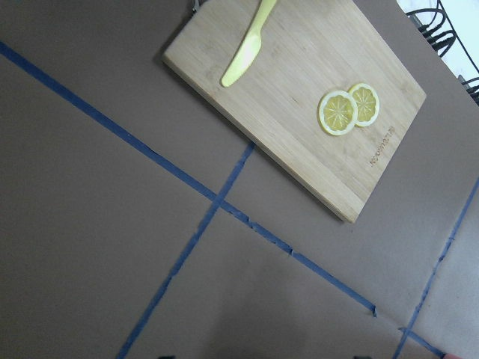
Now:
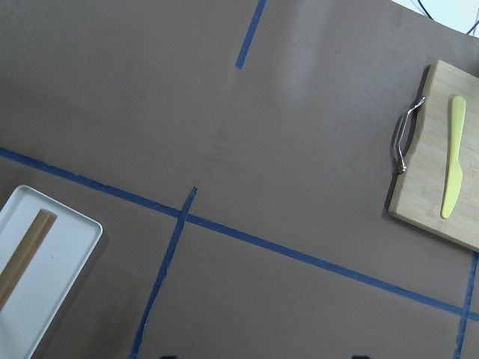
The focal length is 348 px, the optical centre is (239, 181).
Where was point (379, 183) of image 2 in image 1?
[161, 21]
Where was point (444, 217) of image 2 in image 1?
[223, 85]
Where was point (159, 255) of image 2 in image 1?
out of view
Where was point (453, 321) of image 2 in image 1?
[202, 204]
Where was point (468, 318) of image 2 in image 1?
[220, 206]
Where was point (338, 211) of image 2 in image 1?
[93, 30]
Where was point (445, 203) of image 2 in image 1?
[230, 70]
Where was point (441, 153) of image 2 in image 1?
[244, 14]
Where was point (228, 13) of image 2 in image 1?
out of view
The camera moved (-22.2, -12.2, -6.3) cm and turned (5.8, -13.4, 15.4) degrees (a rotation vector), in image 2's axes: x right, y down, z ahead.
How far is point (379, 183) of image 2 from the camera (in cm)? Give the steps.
Match in image 1: (161, 21)
Lens distortion: small
With the camera's turn undone = (161, 21) rotated by (-5.8, 13.4, -15.4) degrees = (212, 80)
Parallax in x = 212 − 379 = -167 px
Pixels from centre = 212 − 239 = -27 px
Depth = (focal length × move right − pixels from centre × move ahead) ÷ parallax = (348 × (-22.2) − (-27) × (-6.3)) ÷ (-167) = (-7725.6 − 170.1) ÷ (-167) = -7895.7 ÷ (-167) = 47.3 cm
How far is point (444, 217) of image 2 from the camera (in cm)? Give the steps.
Match in image 1: (223, 85)
Lens distortion: small
With the camera's turn undone = (223, 85) rotated by (-5.8, 13.4, -15.4) degrees = (284, 118)
Parallax in x = 284 − 444 = -160 px
Pixels from centre = 284 − 239 = 45 px
Depth = (focal length × move right − pixels from centre × move ahead) ÷ parallax = (348 × (-22.2) − 45 × (-6.3)) ÷ (-160) = (-7725.6 − (-283.5)) ÷ (-160) = -7442.1 ÷ (-160) = 46.5 cm
